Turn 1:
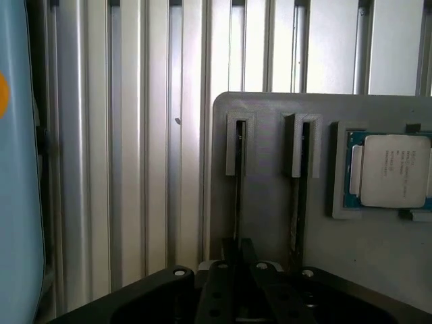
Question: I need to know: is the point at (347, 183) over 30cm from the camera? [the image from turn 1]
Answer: No

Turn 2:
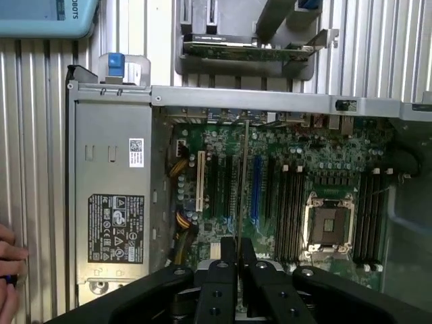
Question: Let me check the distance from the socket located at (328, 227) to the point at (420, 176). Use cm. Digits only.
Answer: 14.0

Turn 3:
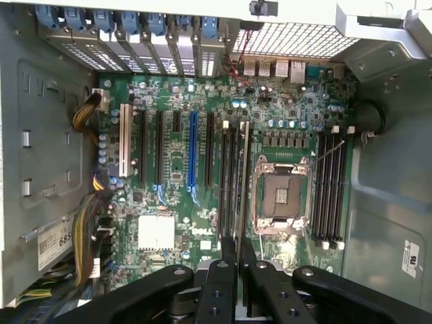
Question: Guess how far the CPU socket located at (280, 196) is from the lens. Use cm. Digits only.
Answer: 34.1

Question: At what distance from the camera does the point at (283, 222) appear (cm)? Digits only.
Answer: 34.1

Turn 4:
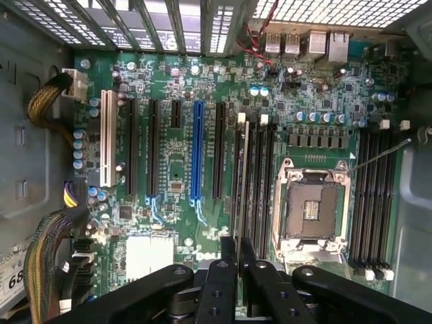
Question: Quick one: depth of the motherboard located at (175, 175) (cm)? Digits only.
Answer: 25.4

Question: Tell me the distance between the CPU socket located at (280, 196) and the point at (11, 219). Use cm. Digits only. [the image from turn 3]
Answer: 27.6

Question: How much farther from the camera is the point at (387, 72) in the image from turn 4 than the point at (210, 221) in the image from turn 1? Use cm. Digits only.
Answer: 8.4

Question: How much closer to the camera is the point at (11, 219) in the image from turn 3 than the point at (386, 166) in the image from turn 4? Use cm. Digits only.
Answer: 7.5

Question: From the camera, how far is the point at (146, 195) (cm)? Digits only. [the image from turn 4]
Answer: 24.7

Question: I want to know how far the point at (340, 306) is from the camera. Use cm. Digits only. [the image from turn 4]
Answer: 8.8

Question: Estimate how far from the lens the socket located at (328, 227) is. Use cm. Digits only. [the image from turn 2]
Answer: 40.1

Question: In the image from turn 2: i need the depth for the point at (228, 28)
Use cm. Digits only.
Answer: 38.3

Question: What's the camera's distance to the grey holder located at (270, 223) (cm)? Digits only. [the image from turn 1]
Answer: 17.0

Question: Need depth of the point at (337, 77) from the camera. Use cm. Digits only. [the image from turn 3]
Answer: 31.0

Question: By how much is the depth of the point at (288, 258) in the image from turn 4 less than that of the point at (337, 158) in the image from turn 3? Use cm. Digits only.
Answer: 7.6

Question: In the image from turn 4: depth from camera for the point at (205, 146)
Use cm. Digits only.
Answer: 25.3

